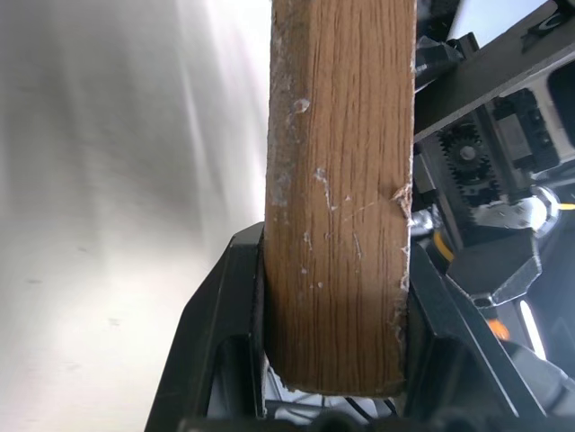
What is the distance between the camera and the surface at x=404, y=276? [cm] 6.5 cm
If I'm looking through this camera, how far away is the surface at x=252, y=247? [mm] 77 mm
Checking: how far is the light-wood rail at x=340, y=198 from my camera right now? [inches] 2.5 in
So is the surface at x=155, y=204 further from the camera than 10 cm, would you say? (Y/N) Y
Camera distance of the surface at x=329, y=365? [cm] 6.6 cm
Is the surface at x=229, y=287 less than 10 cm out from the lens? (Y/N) Y
